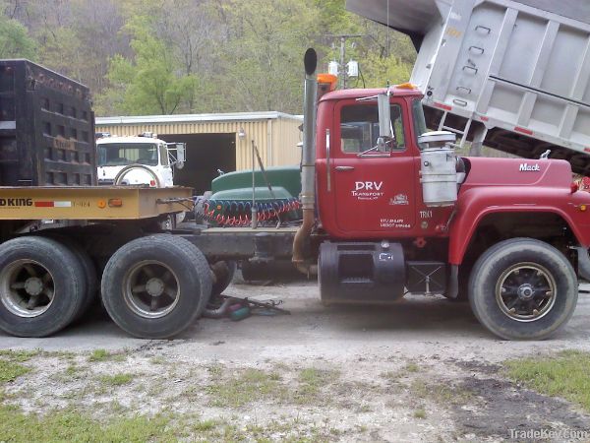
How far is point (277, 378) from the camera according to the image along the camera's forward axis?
4.74 m

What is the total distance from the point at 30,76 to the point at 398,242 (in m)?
4.17

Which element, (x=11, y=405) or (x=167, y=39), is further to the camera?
(x=167, y=39)

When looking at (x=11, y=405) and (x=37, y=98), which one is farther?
(x=37, y=98)

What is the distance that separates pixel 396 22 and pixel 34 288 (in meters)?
6.85

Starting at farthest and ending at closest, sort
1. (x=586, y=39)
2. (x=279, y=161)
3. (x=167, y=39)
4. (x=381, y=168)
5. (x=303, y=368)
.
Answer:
(x=167, y=39) > (x=279, y=161) > (x=586, y=39) > (x=381, y=168) > (x=303, y=368)

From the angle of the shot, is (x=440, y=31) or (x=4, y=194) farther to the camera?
(x=440, y=31)

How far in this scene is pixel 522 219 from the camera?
5980mm

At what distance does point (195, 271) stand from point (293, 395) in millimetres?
1880

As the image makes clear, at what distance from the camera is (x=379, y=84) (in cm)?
2325

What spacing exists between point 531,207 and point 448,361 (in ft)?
5.73

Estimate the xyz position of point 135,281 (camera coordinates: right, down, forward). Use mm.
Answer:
(-1645, 612, 6031)

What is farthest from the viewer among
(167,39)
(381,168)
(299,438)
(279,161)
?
(167,39)

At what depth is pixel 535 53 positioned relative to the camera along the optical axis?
26.8 ft

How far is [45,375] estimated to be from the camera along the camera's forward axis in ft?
16.1

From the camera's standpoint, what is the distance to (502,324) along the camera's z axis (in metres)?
5.71

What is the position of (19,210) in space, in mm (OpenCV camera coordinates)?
(-2746, -113, 5832)

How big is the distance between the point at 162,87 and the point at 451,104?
22968 millimetres

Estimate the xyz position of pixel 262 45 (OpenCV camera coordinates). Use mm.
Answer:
(-1730, -9217, 30766)

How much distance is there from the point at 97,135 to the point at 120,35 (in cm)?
3100

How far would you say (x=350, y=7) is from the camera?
31.6 ft

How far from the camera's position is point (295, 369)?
4.98 m

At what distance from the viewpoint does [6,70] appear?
6023 millimetres
